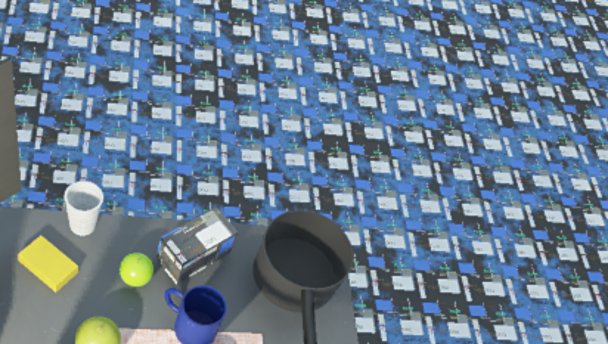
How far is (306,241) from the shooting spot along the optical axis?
1.44m

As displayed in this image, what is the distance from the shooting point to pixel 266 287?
1.32 meters

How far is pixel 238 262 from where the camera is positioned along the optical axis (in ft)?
4.50

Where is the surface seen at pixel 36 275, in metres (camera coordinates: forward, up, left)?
(1.234, -0.183, 0.478)

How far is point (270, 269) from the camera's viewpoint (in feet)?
4.20

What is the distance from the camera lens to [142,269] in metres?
1.25

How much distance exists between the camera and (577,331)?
2419 mm

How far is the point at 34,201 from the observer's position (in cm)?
214.3

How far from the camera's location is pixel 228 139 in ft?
8.23

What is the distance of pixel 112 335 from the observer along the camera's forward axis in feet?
3.74
